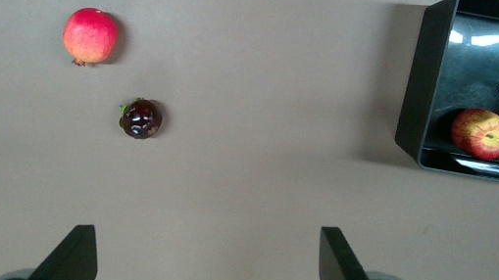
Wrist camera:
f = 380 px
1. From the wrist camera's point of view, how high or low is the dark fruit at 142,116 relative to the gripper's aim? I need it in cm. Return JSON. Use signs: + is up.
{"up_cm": 0.8}
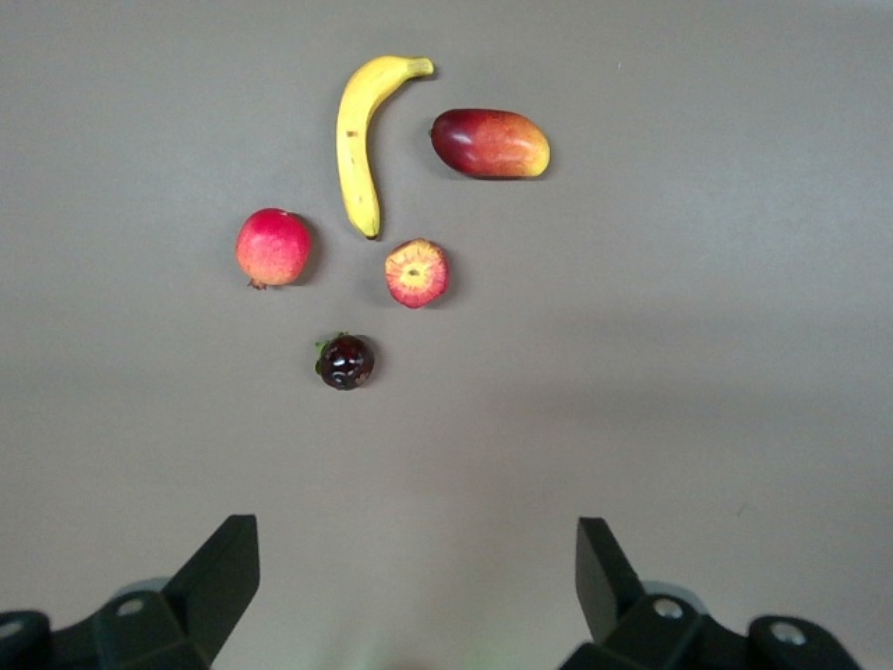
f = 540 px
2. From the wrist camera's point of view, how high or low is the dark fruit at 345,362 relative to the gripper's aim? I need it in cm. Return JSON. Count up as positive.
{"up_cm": 0.3}
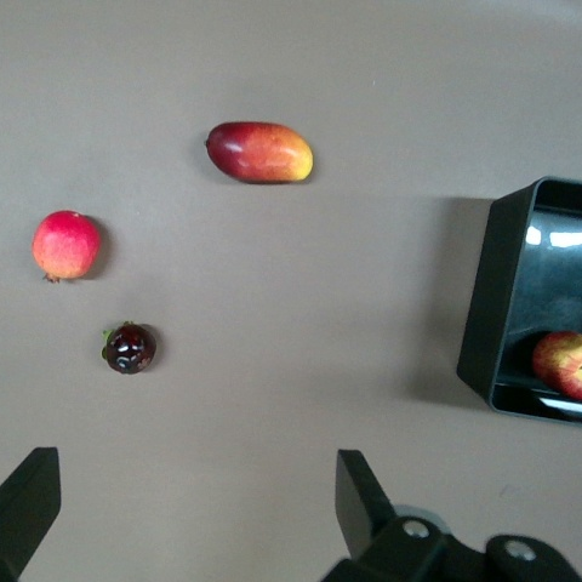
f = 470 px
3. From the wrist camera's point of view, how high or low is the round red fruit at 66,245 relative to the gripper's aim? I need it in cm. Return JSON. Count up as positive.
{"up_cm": 8.7}
